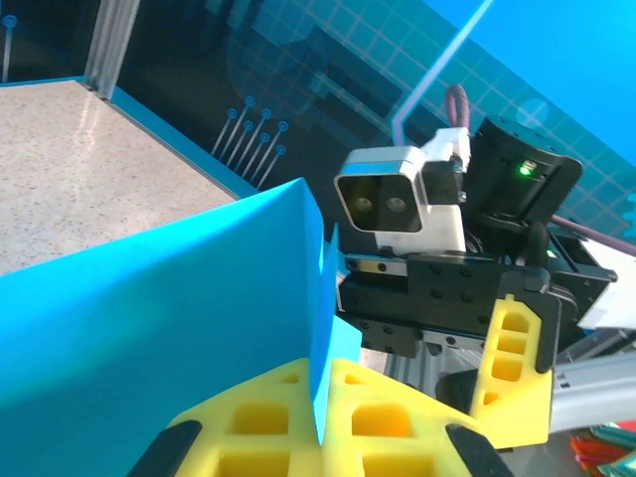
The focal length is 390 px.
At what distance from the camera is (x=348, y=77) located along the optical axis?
2.055ft

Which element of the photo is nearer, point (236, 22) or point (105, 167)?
point (105, 167)

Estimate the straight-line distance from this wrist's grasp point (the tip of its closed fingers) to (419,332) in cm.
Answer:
15.7

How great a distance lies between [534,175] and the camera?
0.783 feet

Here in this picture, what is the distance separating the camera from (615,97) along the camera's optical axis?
53.3 cm

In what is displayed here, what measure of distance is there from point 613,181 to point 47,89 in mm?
897

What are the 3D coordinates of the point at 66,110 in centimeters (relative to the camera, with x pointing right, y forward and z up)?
(-39.9, 60.6, 20.1)

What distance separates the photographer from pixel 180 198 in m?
0.605

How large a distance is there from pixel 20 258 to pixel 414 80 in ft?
1.867

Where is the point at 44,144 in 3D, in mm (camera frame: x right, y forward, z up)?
(-379, 530, 129)

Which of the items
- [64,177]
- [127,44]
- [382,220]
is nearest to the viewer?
[382,220]

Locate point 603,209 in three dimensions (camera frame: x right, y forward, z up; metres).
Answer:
(0.447, 0.599, 0.045)

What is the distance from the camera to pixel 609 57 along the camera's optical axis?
0.516 meters

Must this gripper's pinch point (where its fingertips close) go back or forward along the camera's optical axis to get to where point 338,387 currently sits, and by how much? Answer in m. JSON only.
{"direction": "back", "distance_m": 0.018}

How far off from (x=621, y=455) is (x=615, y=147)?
0.504 metres

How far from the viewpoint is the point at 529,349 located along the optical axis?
15.5 cm

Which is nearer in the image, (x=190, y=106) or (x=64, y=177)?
(x=64, y=177)

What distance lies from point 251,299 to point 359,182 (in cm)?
9.5

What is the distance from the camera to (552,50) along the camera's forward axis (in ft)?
1.742

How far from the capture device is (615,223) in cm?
60.2

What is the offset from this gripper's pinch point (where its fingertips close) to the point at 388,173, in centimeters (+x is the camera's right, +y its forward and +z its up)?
(3.2, 8.9, 6.5)

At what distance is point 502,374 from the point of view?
15.7 centimetres

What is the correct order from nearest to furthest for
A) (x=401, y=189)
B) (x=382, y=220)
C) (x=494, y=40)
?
(x=401, y=189) → (x=382, y=220) → (x=494, y=40)

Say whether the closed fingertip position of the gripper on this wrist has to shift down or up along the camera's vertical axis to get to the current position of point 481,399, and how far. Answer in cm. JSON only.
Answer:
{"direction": "down", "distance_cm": 2.8}

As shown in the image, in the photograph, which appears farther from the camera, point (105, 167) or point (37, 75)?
point (37, 75)

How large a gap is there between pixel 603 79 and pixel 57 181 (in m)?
0.747
